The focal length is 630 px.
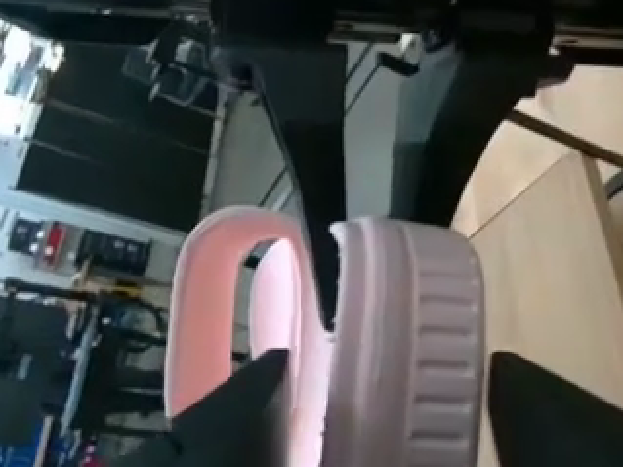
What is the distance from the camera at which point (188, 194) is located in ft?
16.60

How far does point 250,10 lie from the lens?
0.481 ft

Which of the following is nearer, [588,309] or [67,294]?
[588,309]

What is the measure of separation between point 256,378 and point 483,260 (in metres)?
0.35

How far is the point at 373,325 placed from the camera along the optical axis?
0.324 feet

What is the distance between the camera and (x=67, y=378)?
2.86 m

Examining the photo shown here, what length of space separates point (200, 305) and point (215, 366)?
2.1cm

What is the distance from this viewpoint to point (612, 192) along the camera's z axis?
38.3 cm

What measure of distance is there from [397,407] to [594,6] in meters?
0.12

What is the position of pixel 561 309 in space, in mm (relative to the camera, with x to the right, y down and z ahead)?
(138, 42, 341)

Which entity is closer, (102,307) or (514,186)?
(514,186)

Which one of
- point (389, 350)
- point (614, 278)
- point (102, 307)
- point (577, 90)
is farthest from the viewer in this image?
point (102, 307)

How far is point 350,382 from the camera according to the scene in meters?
0.10

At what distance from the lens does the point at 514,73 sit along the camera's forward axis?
0.15 metres

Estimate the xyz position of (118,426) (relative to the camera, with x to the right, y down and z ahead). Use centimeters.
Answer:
(-90.2, 90.6, 294.4)

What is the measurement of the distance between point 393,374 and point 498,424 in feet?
0.06

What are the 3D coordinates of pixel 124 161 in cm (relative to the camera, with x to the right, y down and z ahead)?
(-143.1, -54.8, 493.7)

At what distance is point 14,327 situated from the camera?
2867 mm

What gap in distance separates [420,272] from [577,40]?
98mm

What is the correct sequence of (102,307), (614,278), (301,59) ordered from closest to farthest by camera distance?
1. (301,59)
2. (614,278)
3. (102,307)

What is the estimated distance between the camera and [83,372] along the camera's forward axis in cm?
281.8

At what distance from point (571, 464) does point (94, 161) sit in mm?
5097
